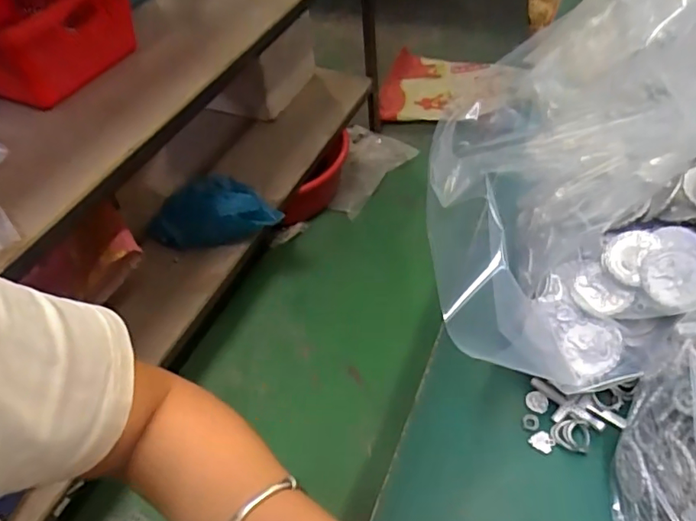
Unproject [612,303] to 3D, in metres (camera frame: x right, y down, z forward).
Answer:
(0.167, 0.028, 0.339)

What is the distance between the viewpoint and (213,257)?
3.758 ft

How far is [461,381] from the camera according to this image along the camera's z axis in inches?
14.83

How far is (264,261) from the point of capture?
1403mm

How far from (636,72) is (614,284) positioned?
310 mm

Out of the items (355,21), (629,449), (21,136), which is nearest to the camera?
(629,449)

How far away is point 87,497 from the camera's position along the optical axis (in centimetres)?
89.9

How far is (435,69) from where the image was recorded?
1719 mm

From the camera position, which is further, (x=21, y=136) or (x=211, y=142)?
(x=211, y=142)

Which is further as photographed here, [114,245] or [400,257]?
[400,257]

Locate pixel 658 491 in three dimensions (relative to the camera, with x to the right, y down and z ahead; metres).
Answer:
(0.168, 0.126, 0.288)

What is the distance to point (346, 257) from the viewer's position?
1397mm

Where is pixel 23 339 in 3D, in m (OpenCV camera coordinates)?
(-0.150, 0.037, 0.241)

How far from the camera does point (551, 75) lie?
619 millimetres

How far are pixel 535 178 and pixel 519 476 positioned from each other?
26.2 cm

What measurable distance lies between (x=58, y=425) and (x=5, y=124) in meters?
0.822

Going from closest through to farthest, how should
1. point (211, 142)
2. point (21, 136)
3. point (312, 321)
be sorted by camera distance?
point (21, 136) < point (312, 321) < point (211, 142)

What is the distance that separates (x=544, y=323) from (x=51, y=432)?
297 millimetres

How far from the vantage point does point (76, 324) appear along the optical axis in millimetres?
284

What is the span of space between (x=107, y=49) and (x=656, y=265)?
40.02 inches

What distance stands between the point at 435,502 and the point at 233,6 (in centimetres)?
99.1

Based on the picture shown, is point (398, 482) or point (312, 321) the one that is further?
point (312, 321)

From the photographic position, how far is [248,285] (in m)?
1.379
